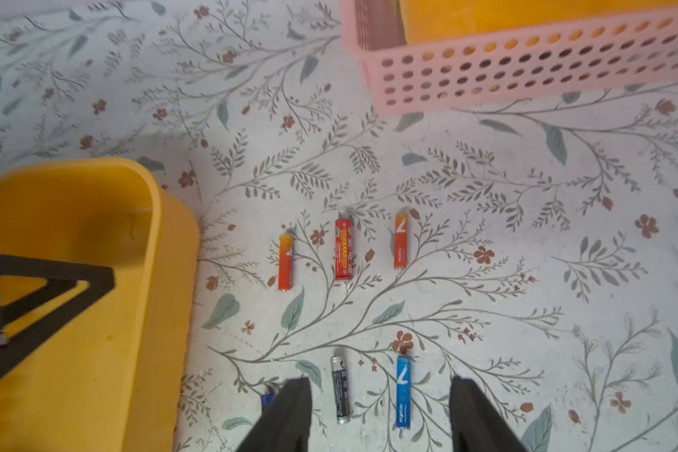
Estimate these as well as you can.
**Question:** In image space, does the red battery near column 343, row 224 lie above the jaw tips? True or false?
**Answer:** true

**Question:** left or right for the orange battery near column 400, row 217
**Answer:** right

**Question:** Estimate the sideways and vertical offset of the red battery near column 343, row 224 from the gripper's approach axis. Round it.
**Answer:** 0.03m left; 0.03m down

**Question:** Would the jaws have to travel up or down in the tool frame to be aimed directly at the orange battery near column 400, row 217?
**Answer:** down

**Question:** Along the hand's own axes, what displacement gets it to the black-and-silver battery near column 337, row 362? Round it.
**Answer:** 0.03m left; 0.11m down; 0.10m forward

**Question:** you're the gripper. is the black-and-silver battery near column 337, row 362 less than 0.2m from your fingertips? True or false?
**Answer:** true

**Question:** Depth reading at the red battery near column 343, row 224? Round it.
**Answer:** 0.26m

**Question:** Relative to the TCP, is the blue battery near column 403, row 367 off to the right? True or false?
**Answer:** true

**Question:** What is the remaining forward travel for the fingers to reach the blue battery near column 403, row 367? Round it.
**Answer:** 0.10m

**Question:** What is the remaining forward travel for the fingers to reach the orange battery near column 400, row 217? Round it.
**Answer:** 0.17m

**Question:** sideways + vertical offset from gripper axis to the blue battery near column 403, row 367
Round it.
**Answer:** 0.02m right; 0.11m down

